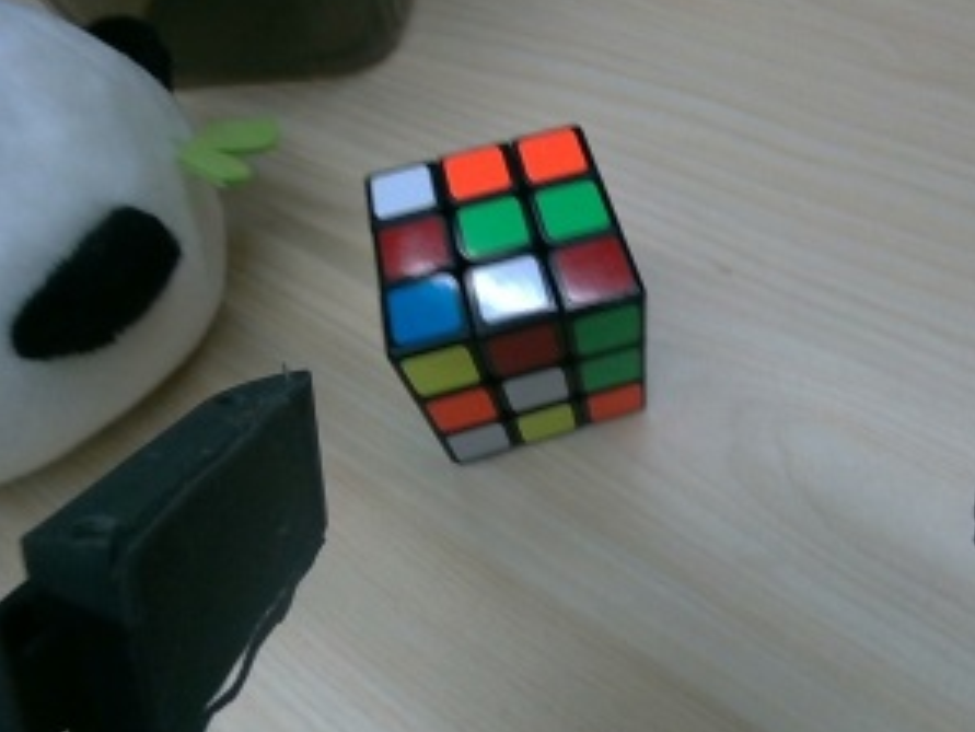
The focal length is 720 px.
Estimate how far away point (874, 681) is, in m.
0.16
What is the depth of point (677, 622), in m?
0.17
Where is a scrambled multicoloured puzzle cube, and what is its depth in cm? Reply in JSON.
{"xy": [507, 290], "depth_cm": 15.2}
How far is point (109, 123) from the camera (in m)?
0.17
